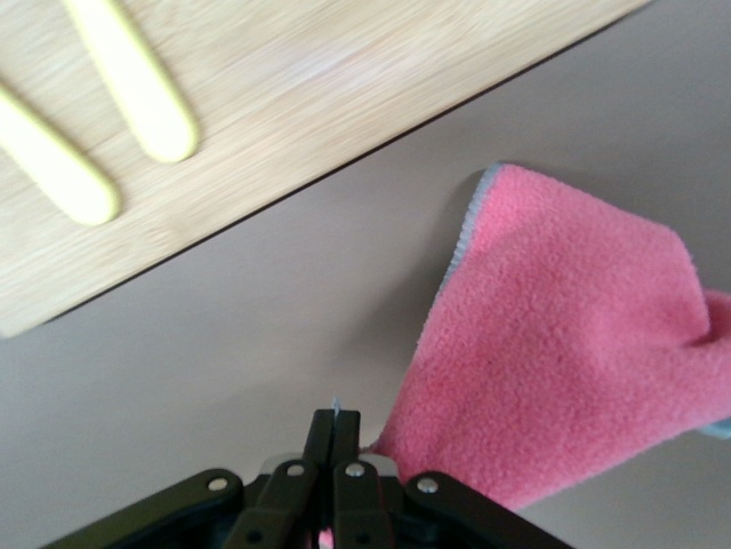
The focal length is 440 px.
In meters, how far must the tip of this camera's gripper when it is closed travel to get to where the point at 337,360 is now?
0.07

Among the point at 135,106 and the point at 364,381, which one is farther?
the point at 364,381

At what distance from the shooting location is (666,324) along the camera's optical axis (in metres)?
0.16

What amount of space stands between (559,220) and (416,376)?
85 mm

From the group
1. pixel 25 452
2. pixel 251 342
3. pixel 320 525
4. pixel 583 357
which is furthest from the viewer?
pixel 25 452

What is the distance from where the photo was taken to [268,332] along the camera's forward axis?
223 millimetres

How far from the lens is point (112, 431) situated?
0.806 feet

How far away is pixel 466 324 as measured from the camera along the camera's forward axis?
0.544ft

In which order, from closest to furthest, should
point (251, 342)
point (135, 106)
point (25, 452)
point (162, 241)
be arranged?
point (135, 106)
point (162, 241)
point (251, 342)
point (25, 452)

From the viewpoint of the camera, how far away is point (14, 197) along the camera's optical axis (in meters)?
0.20

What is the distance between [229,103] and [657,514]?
312 mm

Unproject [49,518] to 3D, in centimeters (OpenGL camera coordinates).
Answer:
(-19.4, -14.7, -26.7)

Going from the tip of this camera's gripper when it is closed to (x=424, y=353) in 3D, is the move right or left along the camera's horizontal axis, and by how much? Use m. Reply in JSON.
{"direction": "right", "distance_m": 0.032}

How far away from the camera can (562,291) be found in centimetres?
16.4

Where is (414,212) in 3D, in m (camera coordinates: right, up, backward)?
(0.021, 0.029, -0.202)

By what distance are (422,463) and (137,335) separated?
162 millimetres

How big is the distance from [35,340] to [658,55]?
0.32 m

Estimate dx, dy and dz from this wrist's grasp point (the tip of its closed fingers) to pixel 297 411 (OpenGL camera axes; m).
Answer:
(-0.027, -0.013, -0.073)

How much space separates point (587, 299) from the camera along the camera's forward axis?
0.16 m

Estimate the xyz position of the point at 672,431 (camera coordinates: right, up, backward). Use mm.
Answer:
(101, -51, -145)

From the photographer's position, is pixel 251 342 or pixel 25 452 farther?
pixel 25 452

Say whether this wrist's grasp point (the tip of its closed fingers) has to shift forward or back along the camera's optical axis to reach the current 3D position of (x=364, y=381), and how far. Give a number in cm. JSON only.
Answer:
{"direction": "forward", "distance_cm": 6.6}

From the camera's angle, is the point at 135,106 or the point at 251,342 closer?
the point at 135,106

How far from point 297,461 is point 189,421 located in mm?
146

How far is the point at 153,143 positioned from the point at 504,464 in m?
0.18

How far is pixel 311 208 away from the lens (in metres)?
0.20

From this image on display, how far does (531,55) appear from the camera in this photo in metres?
0.17
